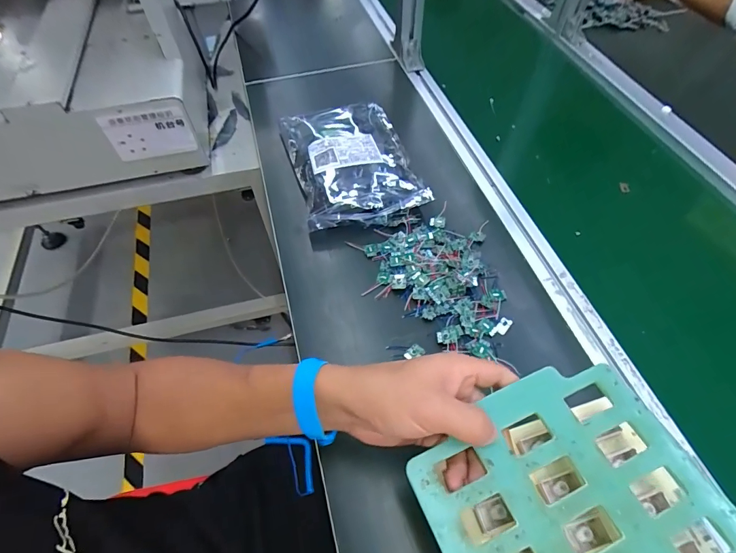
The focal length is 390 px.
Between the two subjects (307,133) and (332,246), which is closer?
(332,246)

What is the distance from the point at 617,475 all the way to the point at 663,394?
808mm

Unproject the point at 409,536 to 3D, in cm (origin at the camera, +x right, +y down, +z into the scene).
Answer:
(4.8, 30.0, 44.6)

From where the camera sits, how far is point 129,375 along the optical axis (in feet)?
1.08

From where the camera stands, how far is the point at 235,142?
744 mm

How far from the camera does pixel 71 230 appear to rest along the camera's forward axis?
57.28 inches

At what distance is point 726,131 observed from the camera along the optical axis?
3.511 ft

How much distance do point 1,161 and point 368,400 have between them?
69.4 centimetres

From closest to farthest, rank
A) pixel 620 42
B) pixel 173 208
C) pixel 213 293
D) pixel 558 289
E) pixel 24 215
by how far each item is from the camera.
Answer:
pixel 558 289
pixel 24 215
pixel 620 42
pixel 213 293
pixel 173 208

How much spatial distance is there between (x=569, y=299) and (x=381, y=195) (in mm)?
263

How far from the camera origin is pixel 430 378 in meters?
0.27

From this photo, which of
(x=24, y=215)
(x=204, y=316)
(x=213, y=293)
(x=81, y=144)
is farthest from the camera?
(x=213, y=293)

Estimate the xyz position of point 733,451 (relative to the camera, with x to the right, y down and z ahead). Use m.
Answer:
(0.765, 0.366, 0.811)

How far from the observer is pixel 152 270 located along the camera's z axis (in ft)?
4.60

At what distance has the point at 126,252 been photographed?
1.43 m

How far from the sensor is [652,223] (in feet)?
2.66

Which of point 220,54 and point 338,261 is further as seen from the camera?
point 220,54

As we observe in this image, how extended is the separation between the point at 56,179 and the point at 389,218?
55.7 centimetres

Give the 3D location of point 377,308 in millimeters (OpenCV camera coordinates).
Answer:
(11, 37, 459)

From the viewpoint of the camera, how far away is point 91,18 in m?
0.73

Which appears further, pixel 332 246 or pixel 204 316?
pixel 204 316

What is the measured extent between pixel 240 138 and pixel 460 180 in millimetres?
436

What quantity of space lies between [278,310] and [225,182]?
0.50m
